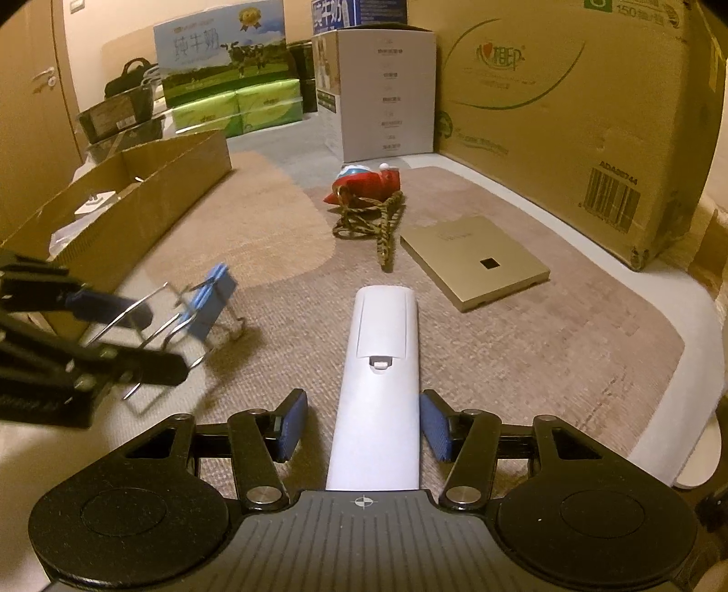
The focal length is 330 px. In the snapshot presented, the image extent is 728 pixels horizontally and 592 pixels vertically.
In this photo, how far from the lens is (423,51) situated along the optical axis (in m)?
0.333

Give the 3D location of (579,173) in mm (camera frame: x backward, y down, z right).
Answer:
(-255, -134, 206)

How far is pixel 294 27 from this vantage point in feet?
4.281

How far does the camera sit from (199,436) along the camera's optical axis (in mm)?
83

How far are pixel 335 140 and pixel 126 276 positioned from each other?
31.4cm

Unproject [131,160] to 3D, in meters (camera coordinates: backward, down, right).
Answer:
(-0.416, -0.251, -0.376)

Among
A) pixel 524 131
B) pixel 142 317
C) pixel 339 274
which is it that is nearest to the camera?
pixel 142 317

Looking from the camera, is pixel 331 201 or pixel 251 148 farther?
pixel 251 148

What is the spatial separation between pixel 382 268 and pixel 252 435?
18.5 centimetres

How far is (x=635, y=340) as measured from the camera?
18.2cm

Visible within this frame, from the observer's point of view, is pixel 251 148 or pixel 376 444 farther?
pixel 251 148

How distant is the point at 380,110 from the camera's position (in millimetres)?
376

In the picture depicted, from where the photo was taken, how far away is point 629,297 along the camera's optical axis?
212 millimetres

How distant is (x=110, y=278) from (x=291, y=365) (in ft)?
0.652

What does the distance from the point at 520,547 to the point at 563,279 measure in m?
0.241

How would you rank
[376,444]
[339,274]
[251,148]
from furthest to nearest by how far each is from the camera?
[251,148], [339,274], [376,444]

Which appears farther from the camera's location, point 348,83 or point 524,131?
point 348,83

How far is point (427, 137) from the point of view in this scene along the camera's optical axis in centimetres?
42.1

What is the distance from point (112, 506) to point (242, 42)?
776 mm

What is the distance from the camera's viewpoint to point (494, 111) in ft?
1.031

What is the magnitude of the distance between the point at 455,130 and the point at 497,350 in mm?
335

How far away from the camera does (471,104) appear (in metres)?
0.341

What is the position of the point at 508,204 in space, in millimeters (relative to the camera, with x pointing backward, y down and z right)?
(-322, -117, 153)
